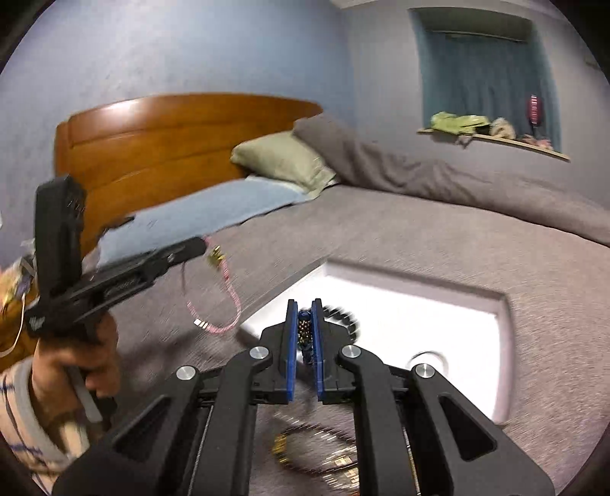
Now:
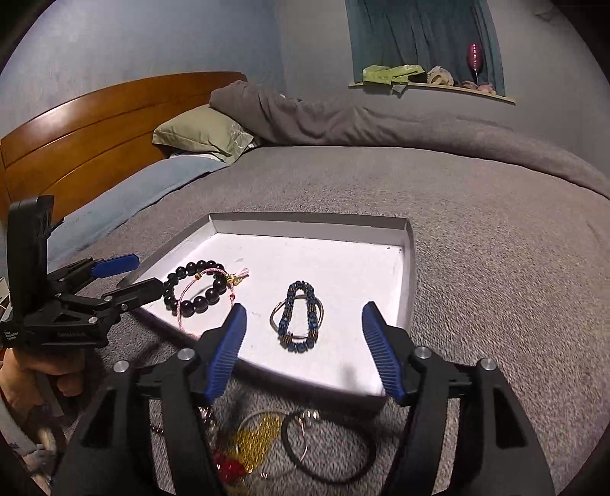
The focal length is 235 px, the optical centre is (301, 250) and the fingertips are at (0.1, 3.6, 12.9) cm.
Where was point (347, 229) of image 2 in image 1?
[449, 293]
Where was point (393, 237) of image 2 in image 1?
[489, 305]
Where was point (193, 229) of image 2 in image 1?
[309, 269]
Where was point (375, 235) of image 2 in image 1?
[473, 301]
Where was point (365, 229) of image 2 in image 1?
[465, 295]
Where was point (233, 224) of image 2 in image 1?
[344, 271]
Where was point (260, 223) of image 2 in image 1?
[369, 275]
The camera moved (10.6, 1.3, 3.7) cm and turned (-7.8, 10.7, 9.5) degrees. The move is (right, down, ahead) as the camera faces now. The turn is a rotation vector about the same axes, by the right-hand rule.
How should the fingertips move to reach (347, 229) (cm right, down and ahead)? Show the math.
Same point in image 1: (449, 293)
Lens distortion: too large to triangulate
Estimated depth ≈ 26.7 cm
Right of the camera = (x − centre x) × depth ÷ focal length = (347 − 301) × 26.7 ÷ 235 = 5.2 cm
Down from the camera = (y − centre y) × depth ÷ focal length = (229 − 250) × 26.7 ÷ 235 = -2.4 cm
Offset = (right, down, depth) − fingertips = (5.2, -2.4, 26.7) − (0.1, 3.6, 12.9) = (5.1, -6.0, 13.8) cm
Between the fingers? no
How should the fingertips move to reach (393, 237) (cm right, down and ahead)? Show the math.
Same point in image 1: (489, 305)
Lens distortion: too large to triangulate
Estimated depth ≈ 24.6 cm
Right of the camera ≈ 10.1 cm
Down from the camera ≈ -1.4 cm
Offset = (right, down, depth) − fingertips = (10.1, -1.4, 24.6) − (0.1, 3.6, 12.9) = (10.0, -5.0, 11.7) cm
Between the fingers? no
